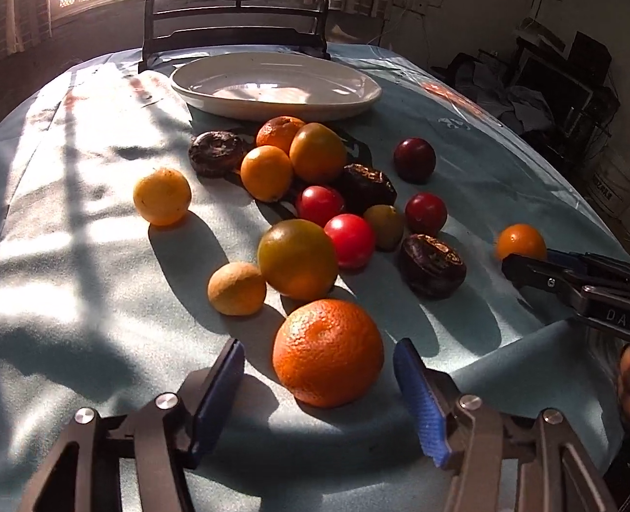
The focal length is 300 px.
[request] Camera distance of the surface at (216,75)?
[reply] 34.9 centimetres
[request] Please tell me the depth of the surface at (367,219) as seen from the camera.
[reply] 17.9 centimetres
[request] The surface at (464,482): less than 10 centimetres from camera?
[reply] yes
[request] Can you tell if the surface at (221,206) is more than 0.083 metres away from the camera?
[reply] yes
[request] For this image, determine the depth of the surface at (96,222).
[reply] 16.3 centimetres
